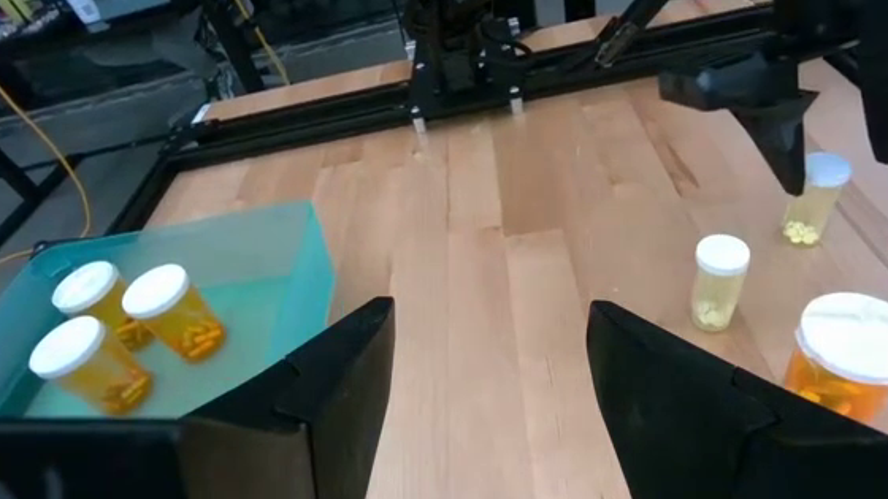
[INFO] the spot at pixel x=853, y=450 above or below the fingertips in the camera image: below
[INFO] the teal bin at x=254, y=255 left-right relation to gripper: left
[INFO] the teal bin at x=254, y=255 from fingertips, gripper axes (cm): left 17.4 / down 10.7 / forward 30.3
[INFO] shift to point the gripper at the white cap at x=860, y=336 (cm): right 17.3 / down 6.4
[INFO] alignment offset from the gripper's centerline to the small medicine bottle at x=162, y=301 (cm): left 20.8 / down 10.7
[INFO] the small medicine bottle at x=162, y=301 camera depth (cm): 35.2
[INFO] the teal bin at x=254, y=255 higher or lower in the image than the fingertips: higher
